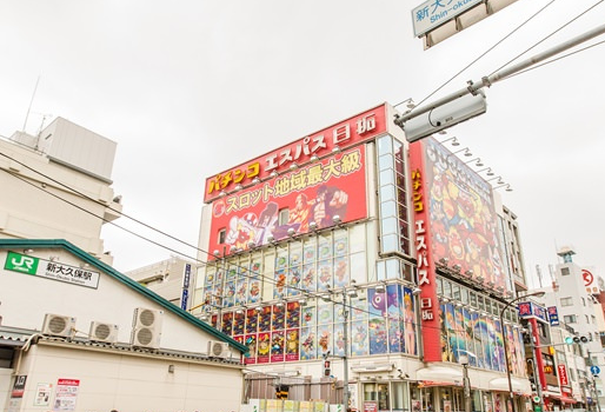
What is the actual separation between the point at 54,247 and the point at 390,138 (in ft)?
83.3

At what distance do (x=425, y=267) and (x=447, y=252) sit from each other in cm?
426

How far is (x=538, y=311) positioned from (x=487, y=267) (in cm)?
1346

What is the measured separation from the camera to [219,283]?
38204mm

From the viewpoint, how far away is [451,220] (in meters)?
34.7

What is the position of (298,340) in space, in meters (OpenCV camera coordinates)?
(-0.33, 10.24, 30.96)

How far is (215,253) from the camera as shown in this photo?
3992cm

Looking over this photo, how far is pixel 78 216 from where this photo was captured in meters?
32.2

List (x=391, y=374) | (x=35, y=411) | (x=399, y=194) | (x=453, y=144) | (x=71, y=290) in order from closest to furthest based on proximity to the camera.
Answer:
1. (x=35, y=411)
2. (x=71, y=290)
3. (x=391, y=374)
4. (x=399, y=194)
5. (x=453, y=144)

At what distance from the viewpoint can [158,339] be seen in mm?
14911

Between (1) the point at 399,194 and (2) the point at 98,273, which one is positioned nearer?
(2) the point at 98,273

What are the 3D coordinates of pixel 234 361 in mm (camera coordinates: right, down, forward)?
(-2866, 6612, 17103)

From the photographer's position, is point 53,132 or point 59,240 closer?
point 59,240

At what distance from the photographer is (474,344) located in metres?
33.2

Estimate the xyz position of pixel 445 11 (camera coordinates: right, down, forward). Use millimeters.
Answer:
(2212, -3003, 6918)

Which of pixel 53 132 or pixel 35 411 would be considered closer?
pixel 35 411

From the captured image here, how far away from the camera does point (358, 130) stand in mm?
35474

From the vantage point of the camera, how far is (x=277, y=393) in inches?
981

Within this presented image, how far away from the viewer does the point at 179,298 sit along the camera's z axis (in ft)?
150

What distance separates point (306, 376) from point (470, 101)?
23340 mm

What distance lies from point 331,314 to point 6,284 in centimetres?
2141

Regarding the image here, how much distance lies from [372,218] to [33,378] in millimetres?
23800

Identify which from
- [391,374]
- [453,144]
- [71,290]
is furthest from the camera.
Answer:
[453,144]
